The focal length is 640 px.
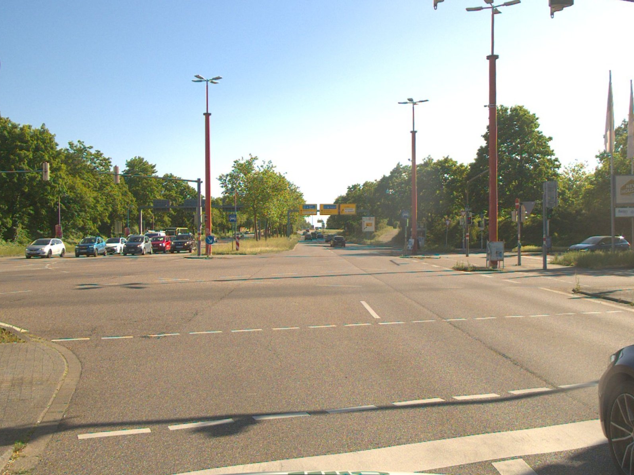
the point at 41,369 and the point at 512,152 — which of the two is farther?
the point at 512,152

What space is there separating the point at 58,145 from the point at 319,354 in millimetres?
68685

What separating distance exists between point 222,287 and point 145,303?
14.6 feet

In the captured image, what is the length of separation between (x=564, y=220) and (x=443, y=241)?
573 inches

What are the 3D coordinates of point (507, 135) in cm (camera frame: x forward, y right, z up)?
(6520, 1934, 985)

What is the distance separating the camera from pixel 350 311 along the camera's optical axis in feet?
43.6

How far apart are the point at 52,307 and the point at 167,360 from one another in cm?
661

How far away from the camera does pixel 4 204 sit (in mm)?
60840

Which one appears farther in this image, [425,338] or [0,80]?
[425,338]

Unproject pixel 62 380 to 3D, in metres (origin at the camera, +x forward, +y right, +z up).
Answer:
(6.93, -2.77, -1.49)

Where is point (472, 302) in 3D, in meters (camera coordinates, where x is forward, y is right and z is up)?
(15.36, 3.72, -1.47)

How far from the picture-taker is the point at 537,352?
884cm

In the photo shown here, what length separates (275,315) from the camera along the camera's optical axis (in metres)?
12.4

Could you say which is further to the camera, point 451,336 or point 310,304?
point 310,304

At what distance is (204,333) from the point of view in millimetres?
10318

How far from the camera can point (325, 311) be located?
1327 centimetres

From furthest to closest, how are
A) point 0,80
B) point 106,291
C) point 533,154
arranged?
point 533,154, point 106,291, point 0,80

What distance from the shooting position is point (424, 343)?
9563 mm

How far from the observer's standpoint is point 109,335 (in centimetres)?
1026

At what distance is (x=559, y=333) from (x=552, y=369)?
3127mm

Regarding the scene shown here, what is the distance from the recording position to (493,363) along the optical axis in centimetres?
796

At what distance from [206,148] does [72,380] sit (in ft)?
137

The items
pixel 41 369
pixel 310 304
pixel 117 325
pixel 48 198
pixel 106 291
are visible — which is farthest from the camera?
pixel 48 198
